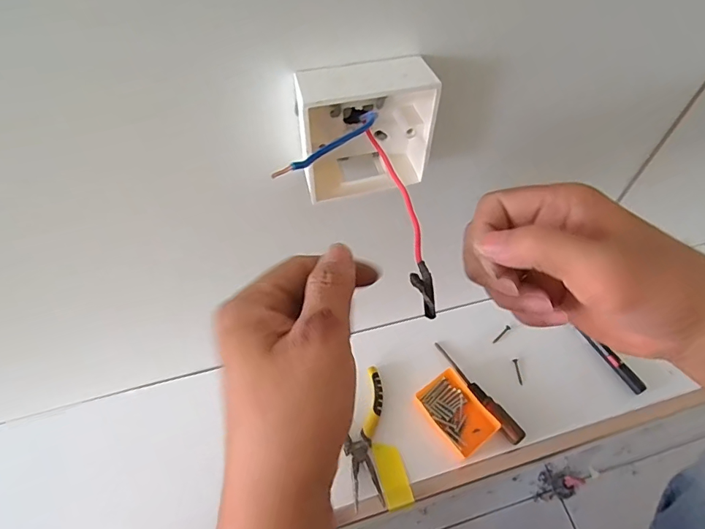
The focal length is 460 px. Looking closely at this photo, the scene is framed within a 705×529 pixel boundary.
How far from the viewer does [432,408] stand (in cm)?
56.4

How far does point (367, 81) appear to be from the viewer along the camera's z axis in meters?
0.270

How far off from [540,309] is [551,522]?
0.587 metres

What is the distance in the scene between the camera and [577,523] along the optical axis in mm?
664

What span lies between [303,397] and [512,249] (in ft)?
0.383

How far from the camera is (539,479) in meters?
0.696

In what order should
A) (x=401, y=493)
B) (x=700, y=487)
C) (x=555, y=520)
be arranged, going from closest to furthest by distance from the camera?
(x=700, y=487), (x=401, y=493), (x=555, y=520)

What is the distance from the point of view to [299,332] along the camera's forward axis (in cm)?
21.0

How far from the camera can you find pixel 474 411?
1.846 feet

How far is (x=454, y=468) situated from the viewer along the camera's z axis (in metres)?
0.566

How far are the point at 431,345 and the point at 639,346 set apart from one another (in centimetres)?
39.0

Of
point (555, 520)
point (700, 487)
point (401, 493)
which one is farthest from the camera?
point (555, 520)

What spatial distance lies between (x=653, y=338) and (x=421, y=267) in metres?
0.122

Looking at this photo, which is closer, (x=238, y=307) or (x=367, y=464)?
(x=238, y=307)

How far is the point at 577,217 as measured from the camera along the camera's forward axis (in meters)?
0.224

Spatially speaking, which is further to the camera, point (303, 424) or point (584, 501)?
point (584, 501)

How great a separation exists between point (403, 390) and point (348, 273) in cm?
39.5

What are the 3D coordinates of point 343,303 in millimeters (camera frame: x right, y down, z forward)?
(-5, 20, 228)

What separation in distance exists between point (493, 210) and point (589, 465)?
0.648 meters

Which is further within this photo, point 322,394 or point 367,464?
point 367,464

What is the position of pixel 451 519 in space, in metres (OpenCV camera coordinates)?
(0.150, 0.383, 0.679)

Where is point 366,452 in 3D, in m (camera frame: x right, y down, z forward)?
(0.017, 0.220, 0.534)

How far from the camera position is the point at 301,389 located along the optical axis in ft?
0.652
